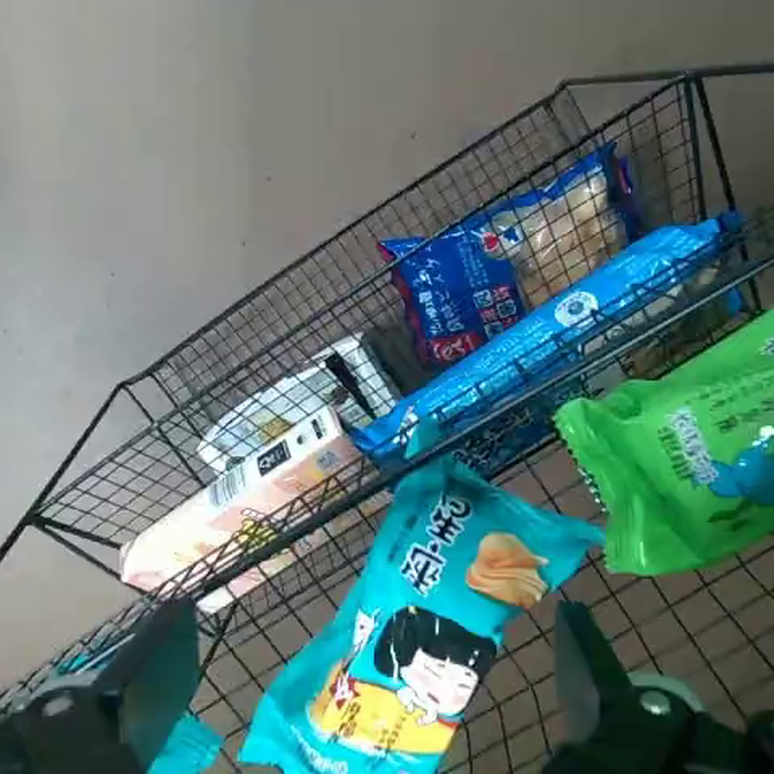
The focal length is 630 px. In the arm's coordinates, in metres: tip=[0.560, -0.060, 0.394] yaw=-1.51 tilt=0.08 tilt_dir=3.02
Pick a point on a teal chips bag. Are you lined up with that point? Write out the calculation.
Teal chips bag: pixel (413, 621)
Spot straight below the gripper: (380, 608)
Error right in the image: about 0.008 m
Error up in the image: about -0.001 m
Image right, in the arm's axes = (cos(yaw), sin(yaw)) = (cos(-1.51), sin(-1.51)) = (0.061, -0.998)
Image up, in the arm's axes = (-sin(yaw), cos(yaw)) = (0.998, 0.061)
Move = error right * image right + error up * image up = 0.008 * (0.061, -0.998) + (-0.001) * (0.998, 0.061) = (-0.001, -0.008) m
Target = tip + move = (0.560, -0.060) + (-0.001, -0.008) = (0.559, -0.068) m
Length of the move = sqrt((-0.001)^2 + (-0.008)^2) = 0.008 m
Lined up (within 0.02 m)? 0.008 < 0.02, so yes
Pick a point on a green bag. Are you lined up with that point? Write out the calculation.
Green bag: pixel (766, 421)
Spot straight below the gripper: (380, 608)
Error right in the image: about 0.089 m
Error up in the image: about 0.049 m
Image right, in the arm's axes = (cos(yaw), sin(yaw)) = (cos(-1.51), sin(-1.51)) = (0.061, -0.998)
Image up, in the arm's axes = (-sin(yaw), cos(yaw)) = (0.998, 0.061)
Move = error right * image right + error up * image up = 0.089 * (0.061, -0.998) + 0.049 * (0.998, 0.061) = (0.054, -0.086) m
Target = tip + move = (0.560, -0.060) + (0.054, -0.086) = (0.614, -0.146) m
Length of the move = sqrt(0.054^2 + (-0.086)^2) = 0.102 m
Lined up (within 0.02 m)? 0.102 >= 0.02, so no
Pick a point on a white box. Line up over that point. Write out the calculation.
White box: pixel (274, 445)
Spot straight below the gripper: (380, 608)
Error right in the image: about -0.074 m
Error up in the image: about -0.015 m (as if seen from straight overhead; perspective puts the point's pixel above the landing spot)
Image right, in the arm's axes = (cos(yaw), sin(yaw)) = (cos(-1.51), sin(-1.51)) = (0.061, -0.998)
Image up, in the arm's axes = (-sin(yaw), cos(yaw)) = (0.998, 0.061)
Move = error right * image right + error up * image up = -0.074 * (0.061, -0.998) + (-0.015) * (0.998, 0.061) = (-0.019, 0.073) m
Target = tip + move = (0.560, -0.060) + (-0.019, 0.073) = (0.541, 0.013) m
Length of the move = sqrt((-0.019)^2 + 0.073^2) = 0.075 m
Already lined up (within 0.02 m)? 0.075 >= 0.02, so no
